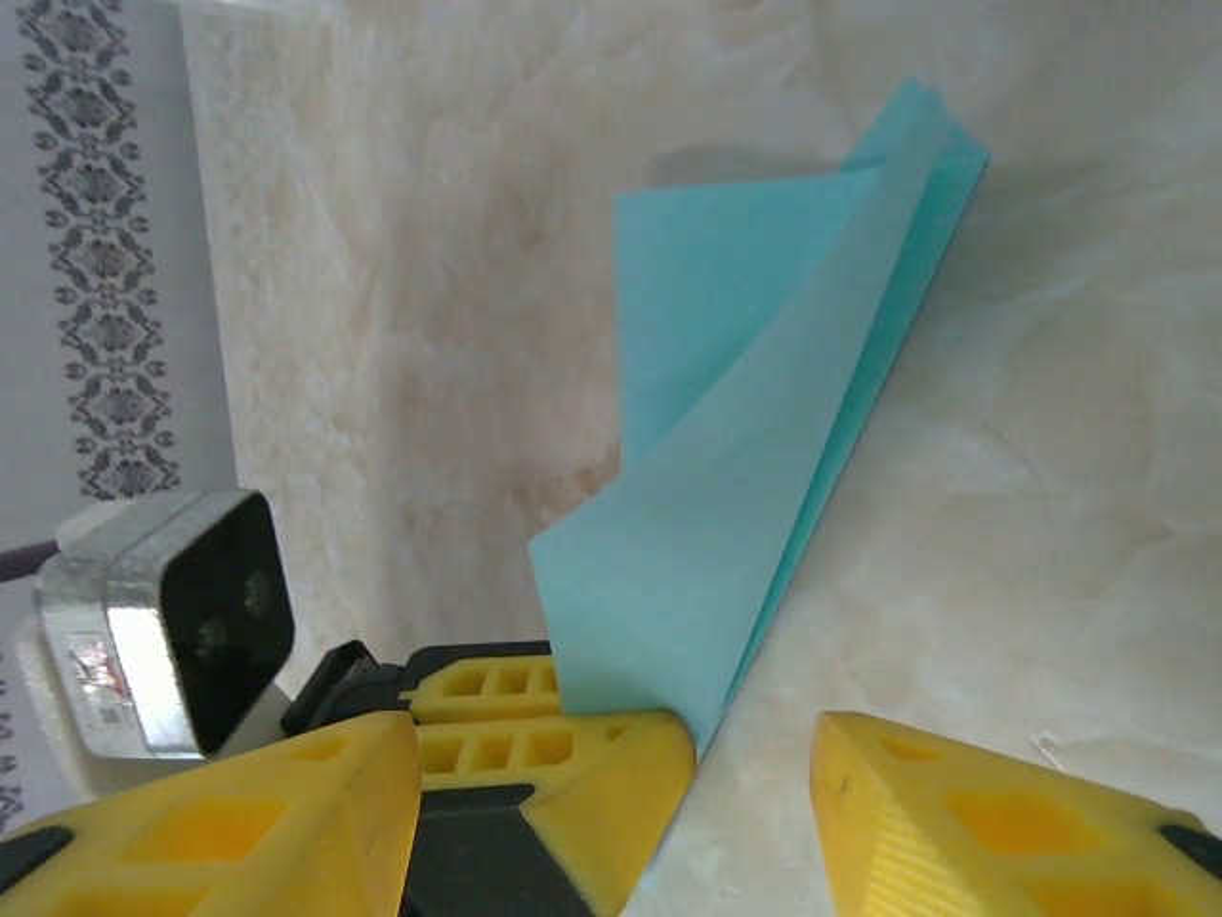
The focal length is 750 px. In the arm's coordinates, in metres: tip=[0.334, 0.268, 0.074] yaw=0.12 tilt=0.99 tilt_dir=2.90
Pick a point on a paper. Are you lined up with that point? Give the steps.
Paper: at (757, 440)
Going straight down, the gripper lands at: (911, 638)
Error right in the image ~ -0.023 m
Error up in the image ~ 0.033 m
Image right, in the arm's axes = (cos(yaw), sin(yaw)) = (cos(0.12), sin(0.12)) = (0.993, 0.120)
Image up, in the arm's axes = (-sin(yaw), cos(yaw)) = (-0.120, 0.993)
Move = error right * image right + error up * image up = -0.023 * (0.993, 0.120) + 0.033 * (-0.120, 0.993) = (-0.027, 0.030) m
Goal = tip + move = (0.334, 0.268) + (-0.027, 0.030) = (0.307, 0.298) m
Distance to move = sqrt((-0.027)**2 + 0.030**2) = 0.040 m
Lined up (within 0.02 m)? 0.040 >= 0.02, so no
